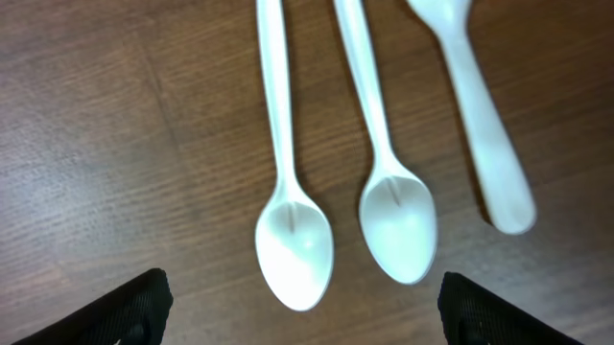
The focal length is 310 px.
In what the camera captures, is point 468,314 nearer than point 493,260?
Yes

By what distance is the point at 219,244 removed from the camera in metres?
0.155

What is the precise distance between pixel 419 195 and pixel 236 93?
0.101m

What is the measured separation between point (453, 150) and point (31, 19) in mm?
208

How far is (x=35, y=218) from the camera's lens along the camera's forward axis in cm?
14.9

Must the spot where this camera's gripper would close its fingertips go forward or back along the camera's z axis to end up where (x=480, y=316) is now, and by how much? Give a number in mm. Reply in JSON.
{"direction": "back", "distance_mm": 21}

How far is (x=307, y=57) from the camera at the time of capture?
148 millimetres

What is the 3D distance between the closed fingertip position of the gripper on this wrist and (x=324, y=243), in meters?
0.057

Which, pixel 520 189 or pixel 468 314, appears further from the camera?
pixel 520 189

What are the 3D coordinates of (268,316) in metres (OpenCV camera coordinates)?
(-0.018, 0.075, 0.159)

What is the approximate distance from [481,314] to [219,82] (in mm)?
134

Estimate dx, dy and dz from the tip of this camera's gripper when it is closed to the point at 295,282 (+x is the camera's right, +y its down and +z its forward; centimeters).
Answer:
(-0.4, 2.0, 5.8)

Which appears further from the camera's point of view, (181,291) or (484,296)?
(181,291)

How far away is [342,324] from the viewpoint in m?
0.162

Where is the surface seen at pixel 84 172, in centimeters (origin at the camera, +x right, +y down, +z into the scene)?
(-10.5, 0.1, 14.8)

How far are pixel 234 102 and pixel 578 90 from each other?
0.173 metres

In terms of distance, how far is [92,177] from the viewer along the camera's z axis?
14.8 cm

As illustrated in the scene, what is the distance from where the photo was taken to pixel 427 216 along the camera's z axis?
15.1cm

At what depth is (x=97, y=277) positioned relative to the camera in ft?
0.502

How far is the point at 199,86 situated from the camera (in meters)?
0.147

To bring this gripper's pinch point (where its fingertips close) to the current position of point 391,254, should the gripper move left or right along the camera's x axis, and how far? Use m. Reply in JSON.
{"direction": "right", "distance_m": 0.044}

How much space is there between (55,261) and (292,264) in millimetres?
117

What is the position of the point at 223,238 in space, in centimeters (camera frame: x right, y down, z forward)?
(-4.0, 3.3, 15.4)

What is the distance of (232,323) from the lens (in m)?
0.159

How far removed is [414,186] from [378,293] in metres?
0.060
